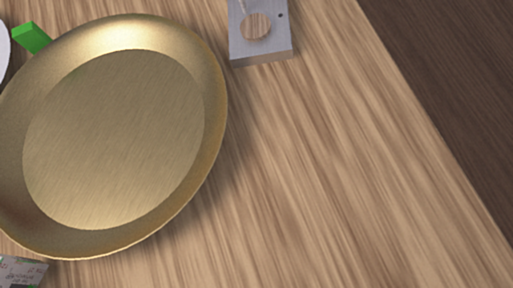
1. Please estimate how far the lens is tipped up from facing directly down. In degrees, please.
25 degrees
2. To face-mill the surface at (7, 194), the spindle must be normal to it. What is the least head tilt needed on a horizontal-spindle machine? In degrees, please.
56 degrees
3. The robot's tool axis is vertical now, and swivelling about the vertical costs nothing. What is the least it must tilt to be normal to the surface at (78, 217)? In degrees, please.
0 degrees
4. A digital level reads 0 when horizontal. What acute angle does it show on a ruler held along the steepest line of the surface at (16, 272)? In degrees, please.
90 degrees
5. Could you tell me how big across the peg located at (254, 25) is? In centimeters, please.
3.3 centimeters
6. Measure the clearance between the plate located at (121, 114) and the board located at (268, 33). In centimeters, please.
1.7 centimeters
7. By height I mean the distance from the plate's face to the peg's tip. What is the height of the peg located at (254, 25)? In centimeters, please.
0.6 centimeters
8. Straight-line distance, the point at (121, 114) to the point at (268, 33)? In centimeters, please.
18.2 centimeters
